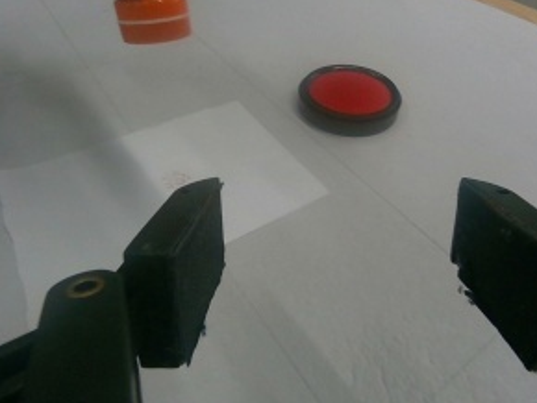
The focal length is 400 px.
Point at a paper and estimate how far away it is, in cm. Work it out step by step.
Pixel: (82, 198)
Opposite edges: (15, 247), (271, 136)
Size in the image = √((271 - 15)² + (247 - 136)²) = 279 px
Real size ≈ 14.4 cm
Distance = focal length · real size / size in the image = 400 · 14.4 / 279 = 20.6 cm
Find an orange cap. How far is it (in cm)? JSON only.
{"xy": [152, 13], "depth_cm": 13.7}
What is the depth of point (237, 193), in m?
0.216
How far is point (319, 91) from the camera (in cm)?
26.9
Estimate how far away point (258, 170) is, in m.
0.229
